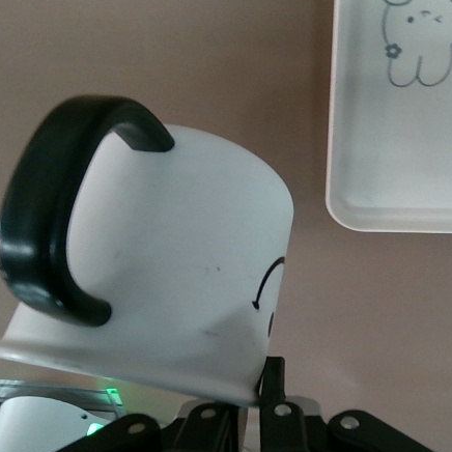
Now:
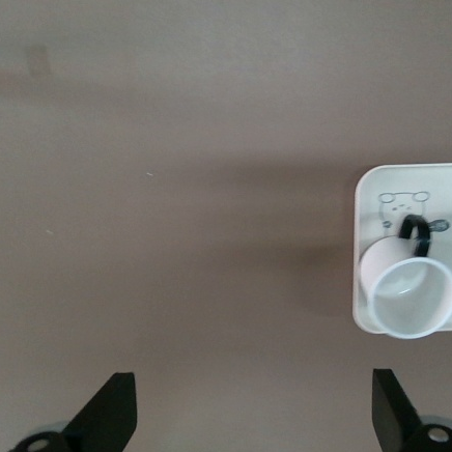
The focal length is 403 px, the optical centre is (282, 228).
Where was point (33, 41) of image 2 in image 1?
out of view
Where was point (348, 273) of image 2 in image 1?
[320, 137]
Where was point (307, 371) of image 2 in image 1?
hidden
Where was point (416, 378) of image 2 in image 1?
[410, 290]
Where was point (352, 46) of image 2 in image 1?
out of view
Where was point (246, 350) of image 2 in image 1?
hidden
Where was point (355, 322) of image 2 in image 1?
[327, 213]
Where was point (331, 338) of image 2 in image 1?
[292, 232]
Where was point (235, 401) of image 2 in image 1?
hidden
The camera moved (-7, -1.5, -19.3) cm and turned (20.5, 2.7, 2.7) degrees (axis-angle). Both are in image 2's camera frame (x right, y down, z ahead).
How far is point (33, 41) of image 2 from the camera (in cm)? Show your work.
Match in image 1: out of view, so can't triangulate
Depth ≈ 41.9 cm
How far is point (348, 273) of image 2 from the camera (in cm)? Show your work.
Match in image 1: (320, 137)
Lens distortion: small
Without the rotation = (320, 137) rotated by (-20.5, -2.7, -2.7) degrees = (299, 282)
Disparity in x = 299 - 348 = -49 px
Pixels from centre = 299 - 282 = 17 px
Depth = (focal length × move right - pixels from centre × move ahead) / disparity = (403 × (-7) - 17 × (-19.3)) / (-49) = (-2821 - (-328.1)) / (-49) = -2492.9 / (-49) = 50.9 cm
